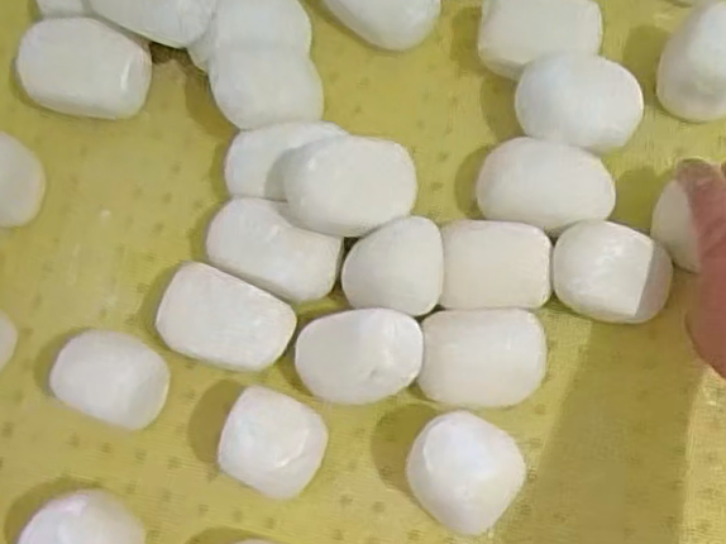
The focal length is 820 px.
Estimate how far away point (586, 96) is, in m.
0.470
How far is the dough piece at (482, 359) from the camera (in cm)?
47.1
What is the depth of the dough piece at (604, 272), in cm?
47.4
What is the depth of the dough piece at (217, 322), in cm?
47.3
